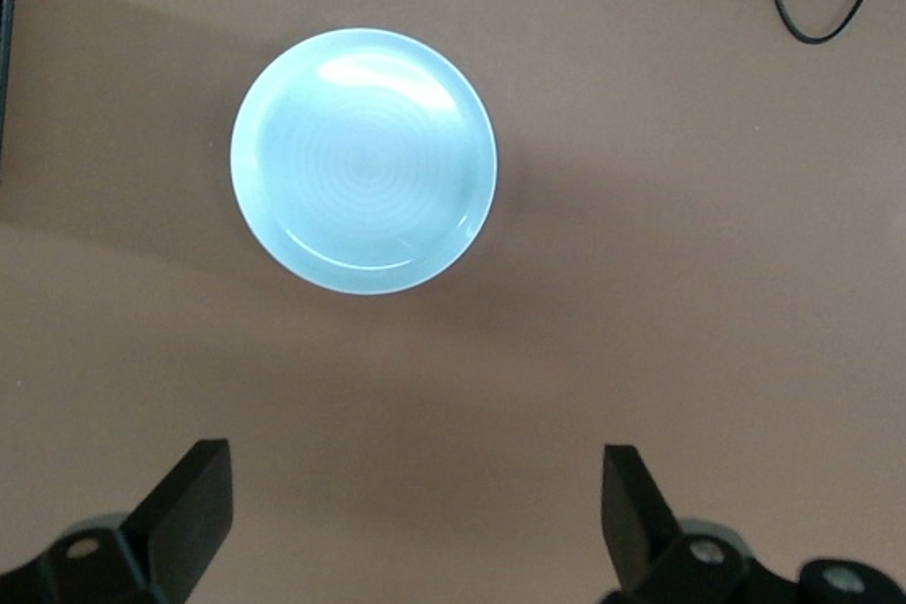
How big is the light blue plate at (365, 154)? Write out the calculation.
Physical size ≈ 18.7 cm
Edges: (231, 162), (496, 162)
Apparent size = 496 − 231 = 265 px
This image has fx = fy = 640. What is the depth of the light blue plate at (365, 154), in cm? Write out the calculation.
Distance from the camera = focal length × physical size ÷ apparent size = 640 × 18.7 ÷ 265 = 45.2 cm
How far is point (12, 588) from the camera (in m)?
0.103
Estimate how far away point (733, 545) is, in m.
0.107
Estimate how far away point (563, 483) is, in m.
0.516
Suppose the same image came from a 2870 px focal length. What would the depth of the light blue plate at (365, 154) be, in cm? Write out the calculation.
Distance from the camera = focal length × physical size ÷ apparent size = 2870 × 18.7 ÷ 265 = 202.5 cm
